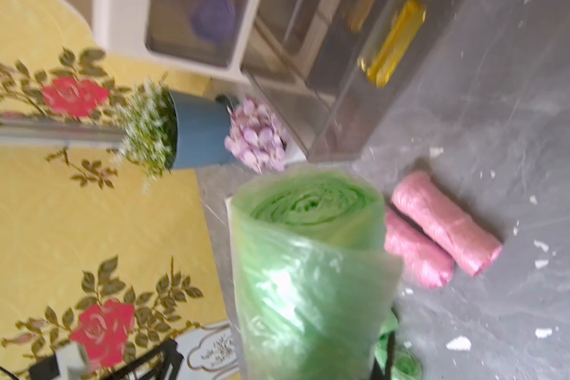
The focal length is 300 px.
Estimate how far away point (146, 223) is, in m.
0.73
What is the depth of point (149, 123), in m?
0.47
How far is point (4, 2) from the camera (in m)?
0.45
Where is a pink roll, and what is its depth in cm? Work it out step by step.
Position in the image: (446, 224)
Opposite edges: (431, 238), (459, 208)
Apparent size = √((459 - 431)² + (238 - 208)²) = 41 px
Actual size ≈ 3.5 cm
Depth = focal length · actual size / apparent size = 300 · 3.5 / 41 = 25.6 cm
